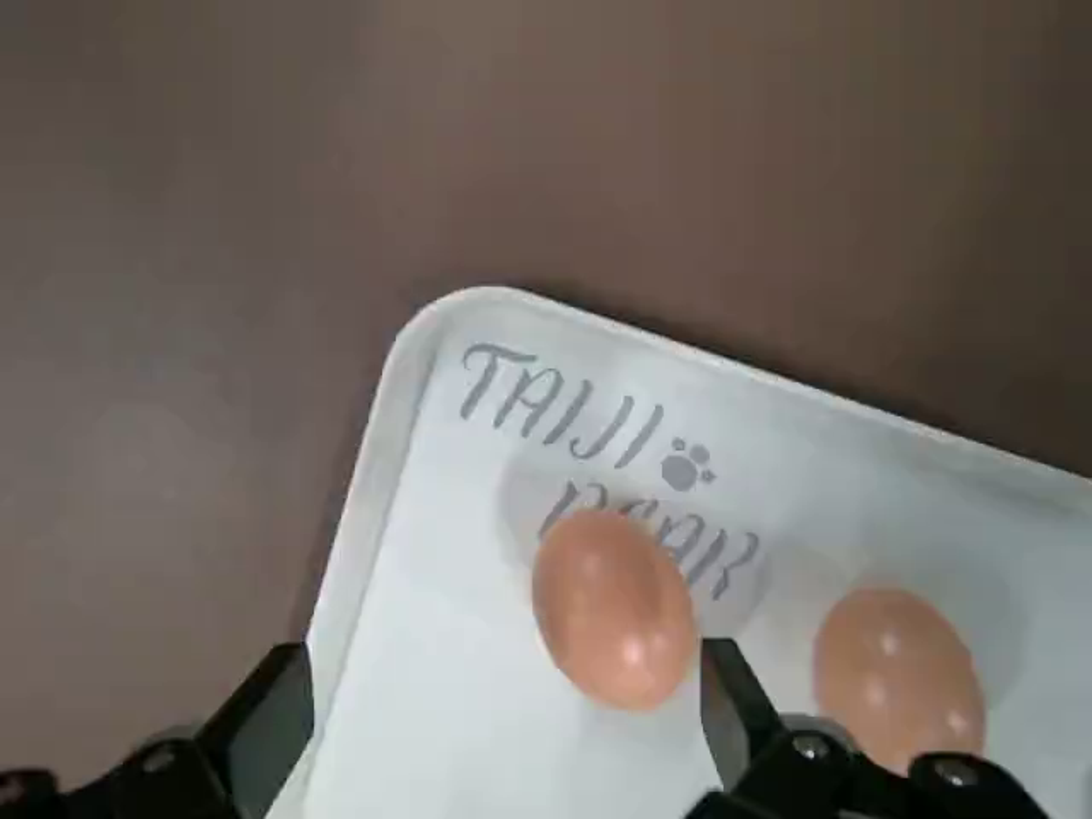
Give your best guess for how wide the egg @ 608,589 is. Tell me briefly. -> To grasp the egg @ 608,589, the gripper must open about 2.0 inches.
